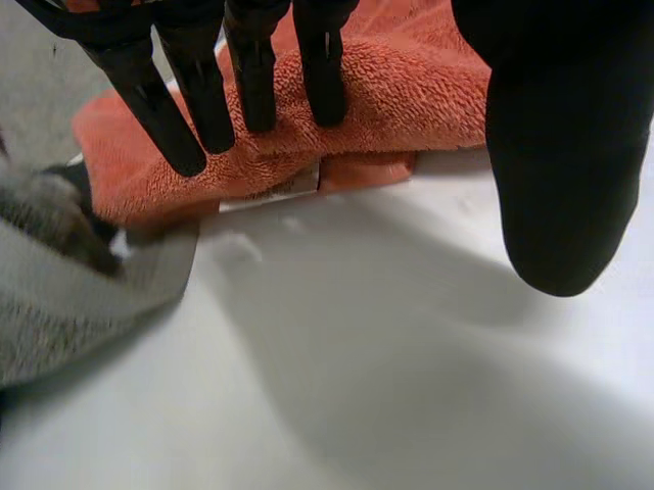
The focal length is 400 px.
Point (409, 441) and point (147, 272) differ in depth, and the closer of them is point (409, 441).
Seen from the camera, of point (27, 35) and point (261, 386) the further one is point (27, 35).
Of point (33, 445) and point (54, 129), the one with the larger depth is point (54, 129).
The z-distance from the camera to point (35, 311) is 163 millimetres.
